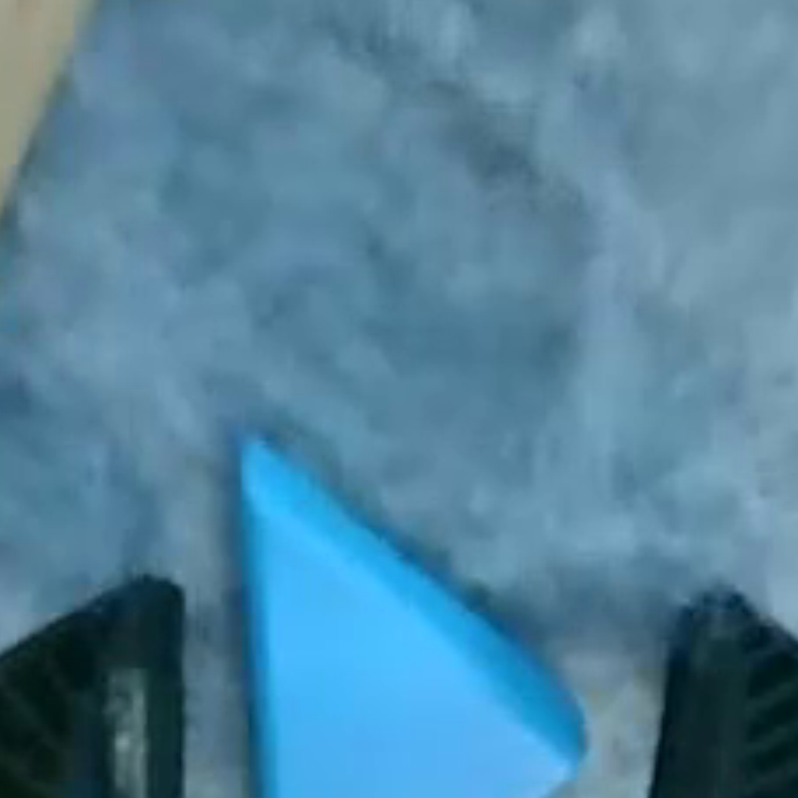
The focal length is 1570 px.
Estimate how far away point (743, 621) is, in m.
0.113
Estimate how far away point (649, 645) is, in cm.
11.8
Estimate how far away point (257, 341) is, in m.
0.109
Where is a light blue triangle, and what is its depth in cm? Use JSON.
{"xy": [418, 733], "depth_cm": 11.4}
